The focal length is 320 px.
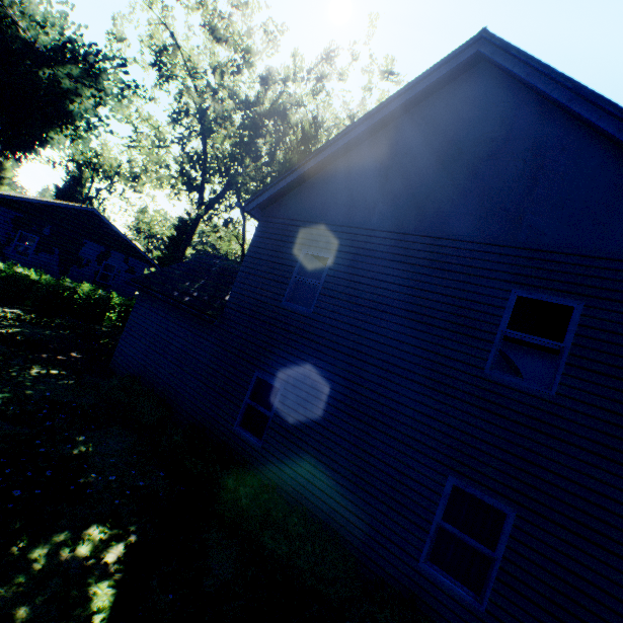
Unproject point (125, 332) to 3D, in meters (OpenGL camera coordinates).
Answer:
(-7.23, -0.83, -12.52)

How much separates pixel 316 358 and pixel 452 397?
3.05m

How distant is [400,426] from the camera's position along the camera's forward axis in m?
6.32

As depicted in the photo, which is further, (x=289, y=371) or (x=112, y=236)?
(x=112, y=236)

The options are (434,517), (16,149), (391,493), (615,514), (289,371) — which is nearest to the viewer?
(615,514)

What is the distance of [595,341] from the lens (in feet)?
16.8

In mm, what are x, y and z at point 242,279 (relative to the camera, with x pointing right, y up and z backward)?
(-2077, 974, -9762)

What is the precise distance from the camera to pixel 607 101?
5.32 meters

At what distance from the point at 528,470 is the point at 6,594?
712 cm

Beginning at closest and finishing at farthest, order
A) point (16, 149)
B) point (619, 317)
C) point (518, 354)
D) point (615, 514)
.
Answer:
point (615, 514) < point (619, 317) < point (518, 354) < point (16, 149)

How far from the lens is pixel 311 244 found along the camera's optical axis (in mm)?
8680

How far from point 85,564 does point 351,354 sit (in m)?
5.46

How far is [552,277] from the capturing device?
18.5 ft

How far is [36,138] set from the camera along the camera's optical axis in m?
23.0

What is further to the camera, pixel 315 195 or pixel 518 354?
pixel 518 354

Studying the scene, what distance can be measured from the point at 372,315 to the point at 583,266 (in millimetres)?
3752

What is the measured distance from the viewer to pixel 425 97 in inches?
309

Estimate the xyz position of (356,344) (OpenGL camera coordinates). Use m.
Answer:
(1.00, -0.75, -7.26)

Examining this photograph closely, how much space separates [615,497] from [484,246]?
14.3ft

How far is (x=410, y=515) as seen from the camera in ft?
19.2

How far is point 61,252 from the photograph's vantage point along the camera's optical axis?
21.7m

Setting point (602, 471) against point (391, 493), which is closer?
point (602, 471)

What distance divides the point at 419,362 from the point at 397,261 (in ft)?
7.43
